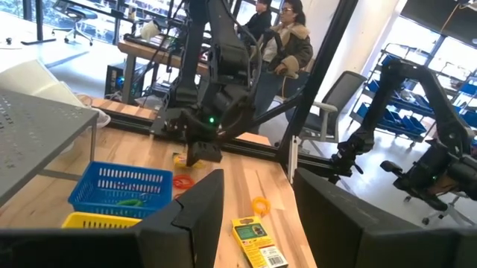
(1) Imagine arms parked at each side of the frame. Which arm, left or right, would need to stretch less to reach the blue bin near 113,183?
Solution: Left
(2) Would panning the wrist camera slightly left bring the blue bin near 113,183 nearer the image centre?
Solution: Yes
